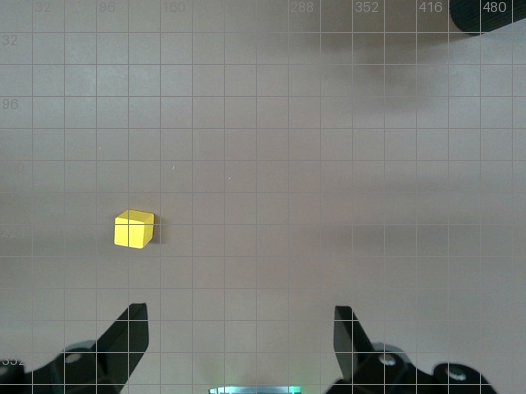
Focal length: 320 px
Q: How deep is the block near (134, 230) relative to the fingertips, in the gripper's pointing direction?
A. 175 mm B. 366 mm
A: B
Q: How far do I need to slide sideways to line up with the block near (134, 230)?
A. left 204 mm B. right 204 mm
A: A
